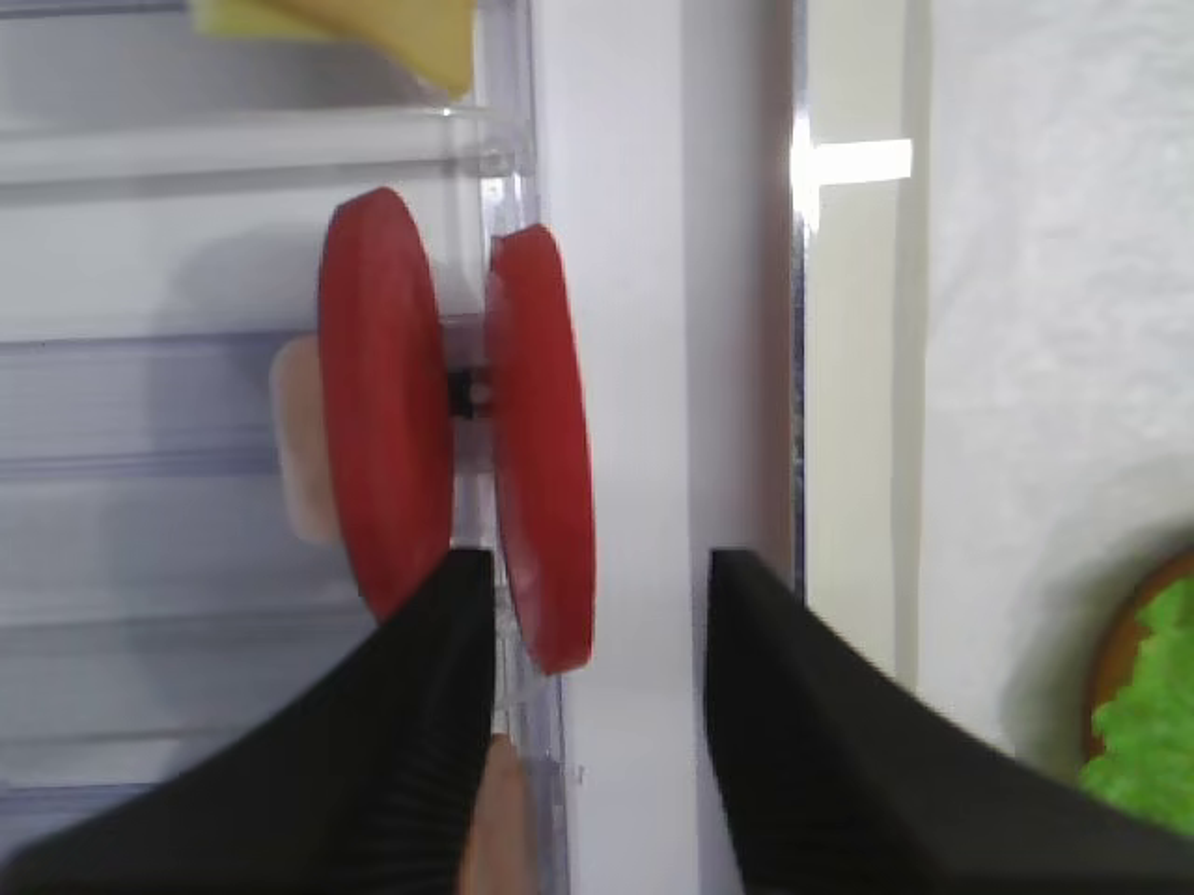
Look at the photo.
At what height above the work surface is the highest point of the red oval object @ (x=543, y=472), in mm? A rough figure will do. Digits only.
84
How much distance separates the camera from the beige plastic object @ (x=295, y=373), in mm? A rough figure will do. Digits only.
161
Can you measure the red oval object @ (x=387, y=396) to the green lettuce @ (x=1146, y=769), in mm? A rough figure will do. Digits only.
193
